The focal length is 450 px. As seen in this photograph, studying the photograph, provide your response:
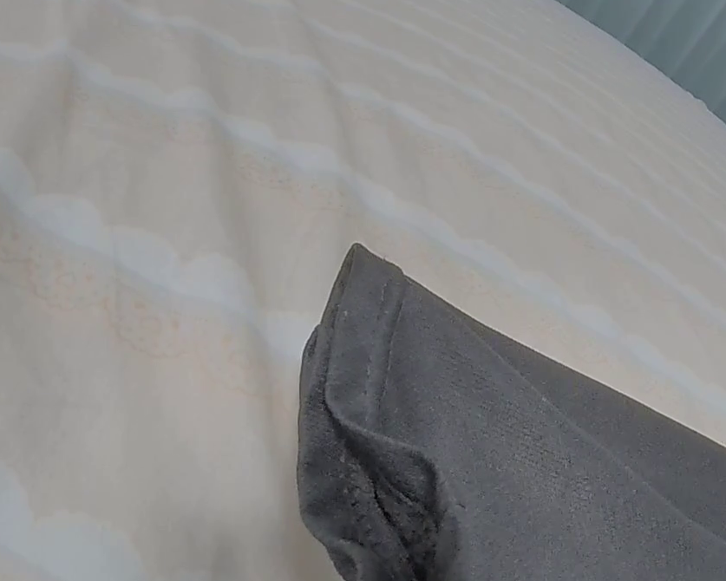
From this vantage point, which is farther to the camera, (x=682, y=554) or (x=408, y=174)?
(x=408, y=174)

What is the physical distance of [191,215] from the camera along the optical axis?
0.142 m

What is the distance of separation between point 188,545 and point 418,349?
0.086 m

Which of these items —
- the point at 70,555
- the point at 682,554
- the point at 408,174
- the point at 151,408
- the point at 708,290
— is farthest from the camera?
the point at 708,290

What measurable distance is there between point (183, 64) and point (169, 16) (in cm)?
6.7

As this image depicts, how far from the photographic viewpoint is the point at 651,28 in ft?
3.657

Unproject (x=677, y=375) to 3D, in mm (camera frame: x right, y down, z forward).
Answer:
(145, 35, 176)

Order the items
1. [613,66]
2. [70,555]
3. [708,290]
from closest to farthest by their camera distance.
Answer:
[70,555]
[708,290]
[613,66]

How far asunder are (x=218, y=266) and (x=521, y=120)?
24.0 centimetres

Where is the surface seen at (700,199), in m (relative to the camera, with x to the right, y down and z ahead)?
(0.311, -0.096, 0.357)

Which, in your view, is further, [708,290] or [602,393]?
[708,290]

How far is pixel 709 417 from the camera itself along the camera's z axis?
0.548 feet

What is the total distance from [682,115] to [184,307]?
80.5 cm

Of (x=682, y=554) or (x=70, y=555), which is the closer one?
(x=70, y=555)

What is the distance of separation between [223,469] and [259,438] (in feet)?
0.039

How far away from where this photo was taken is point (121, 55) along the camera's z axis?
19.2cm

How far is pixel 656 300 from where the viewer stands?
20.8 cm

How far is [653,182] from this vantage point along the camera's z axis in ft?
1.062

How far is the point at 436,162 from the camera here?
0.212 meters

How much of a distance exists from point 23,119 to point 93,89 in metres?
0.033

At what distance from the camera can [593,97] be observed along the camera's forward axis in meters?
0.412

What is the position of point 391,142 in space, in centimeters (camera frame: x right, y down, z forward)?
(1.3, -6.9, 20.9)

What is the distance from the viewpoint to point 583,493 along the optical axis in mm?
126
